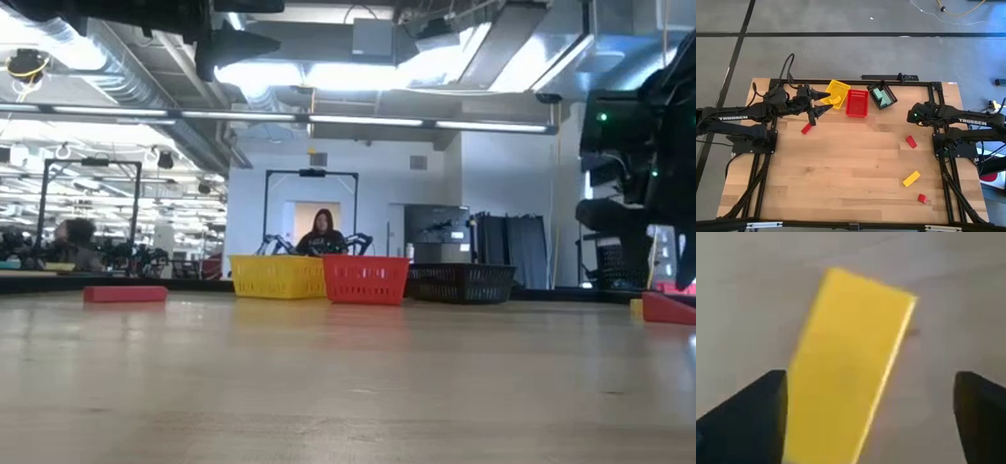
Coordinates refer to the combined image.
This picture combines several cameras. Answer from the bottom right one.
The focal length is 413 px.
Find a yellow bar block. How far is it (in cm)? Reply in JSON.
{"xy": [848, 371], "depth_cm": 12.6}
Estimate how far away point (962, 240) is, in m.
0.142
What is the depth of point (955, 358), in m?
0.138
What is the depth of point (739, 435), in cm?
6.7
